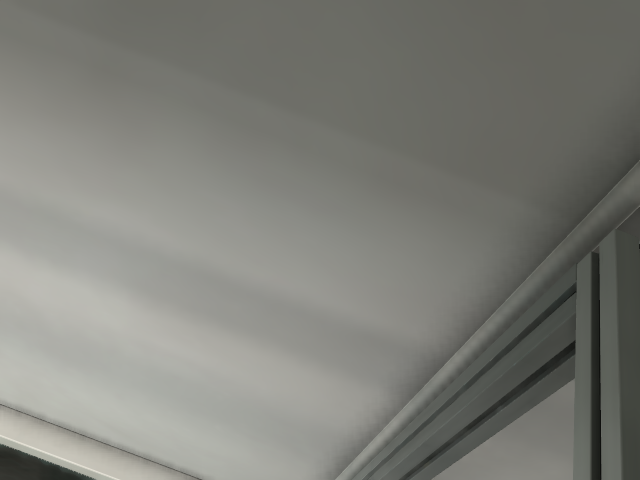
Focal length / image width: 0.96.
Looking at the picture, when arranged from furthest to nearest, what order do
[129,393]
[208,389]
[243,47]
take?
[129,393], [208,389], [243,47]

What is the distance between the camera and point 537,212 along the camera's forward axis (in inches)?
18.79

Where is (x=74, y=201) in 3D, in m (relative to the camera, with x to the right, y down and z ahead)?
(-0.257, -0.040, 0.644)

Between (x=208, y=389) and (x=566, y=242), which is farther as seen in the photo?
(x=208, y=389)

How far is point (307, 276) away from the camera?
0.628 metres

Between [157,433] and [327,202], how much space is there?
2.588 feet

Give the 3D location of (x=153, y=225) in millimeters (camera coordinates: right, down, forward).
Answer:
(-172, -15, 636)

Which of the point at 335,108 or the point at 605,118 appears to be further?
the point at 335,108

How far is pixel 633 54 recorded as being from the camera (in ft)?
1.194

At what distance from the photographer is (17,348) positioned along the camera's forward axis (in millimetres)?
1015

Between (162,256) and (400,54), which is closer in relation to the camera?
(400,54)

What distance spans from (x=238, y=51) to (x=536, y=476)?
2.284 feet

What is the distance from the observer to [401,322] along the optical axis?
0.644m

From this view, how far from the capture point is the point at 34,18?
47.1cm

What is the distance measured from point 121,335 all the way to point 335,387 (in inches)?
12.24

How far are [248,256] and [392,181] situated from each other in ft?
0.655

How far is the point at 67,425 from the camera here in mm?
1269

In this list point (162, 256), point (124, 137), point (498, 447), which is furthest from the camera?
point (498, 447)

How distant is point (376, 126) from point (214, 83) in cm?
12.8

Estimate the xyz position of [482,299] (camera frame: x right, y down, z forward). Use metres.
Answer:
(0.153, 0.056, 0.577)

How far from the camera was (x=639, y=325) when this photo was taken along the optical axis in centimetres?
32.2

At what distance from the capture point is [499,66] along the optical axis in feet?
1.291

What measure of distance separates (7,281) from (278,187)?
19.59 inches
